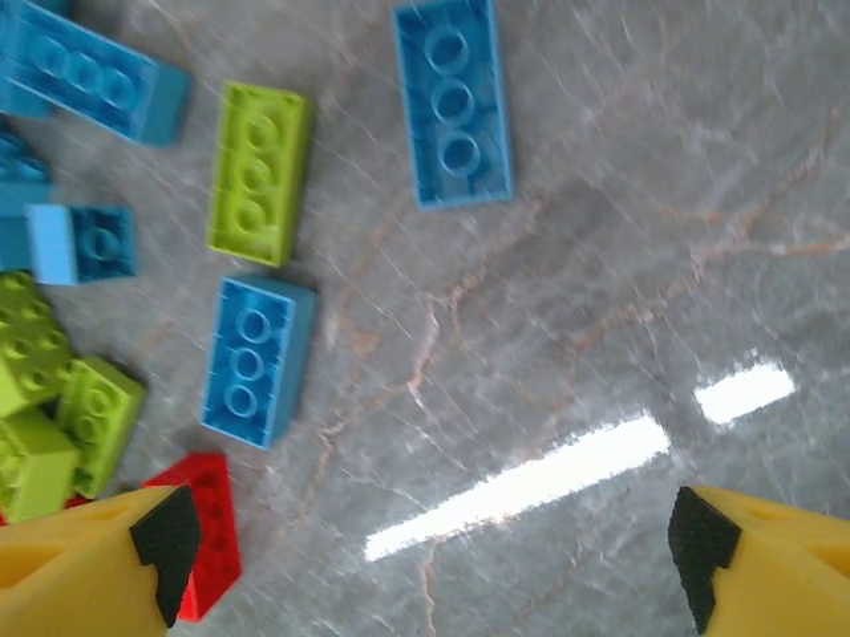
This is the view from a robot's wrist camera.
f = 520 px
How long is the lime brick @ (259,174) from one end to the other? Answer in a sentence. The overall length of the lime brick @ (259,174) works out to 0.06 meters.
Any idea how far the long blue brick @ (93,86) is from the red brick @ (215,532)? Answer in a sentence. The straight-line distance between the long blue brick @ (93,86) and the red brick @ (215,532) is 0.19 meters.
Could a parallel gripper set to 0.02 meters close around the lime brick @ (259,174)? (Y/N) N
